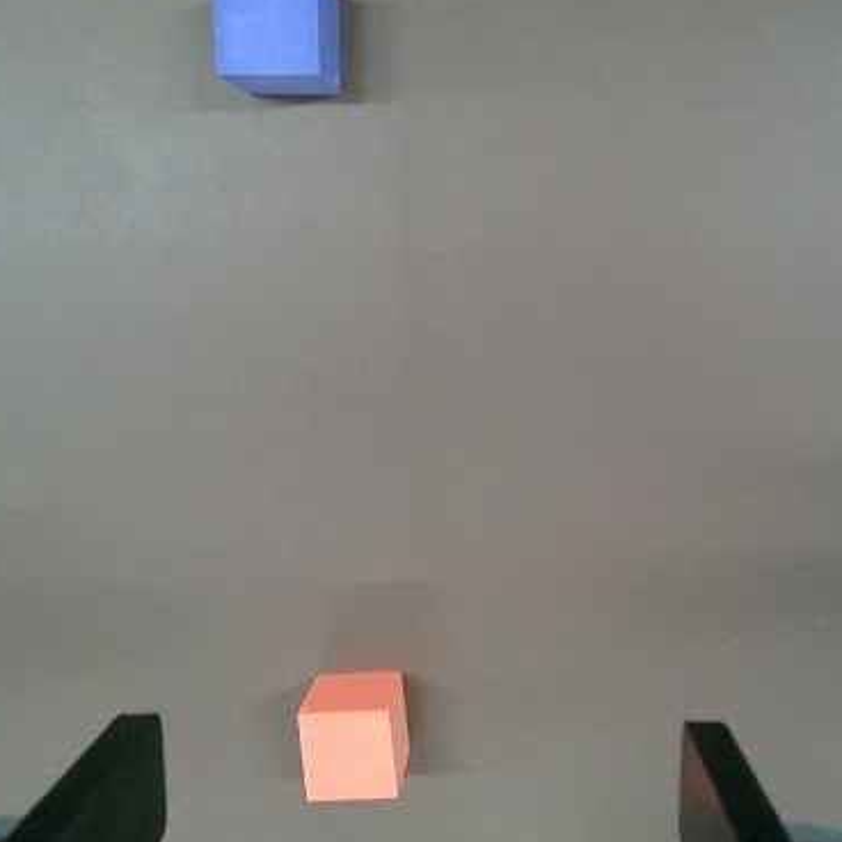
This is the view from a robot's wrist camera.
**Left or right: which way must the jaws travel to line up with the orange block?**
left

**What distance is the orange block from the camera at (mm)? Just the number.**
571

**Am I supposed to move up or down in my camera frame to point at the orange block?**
down

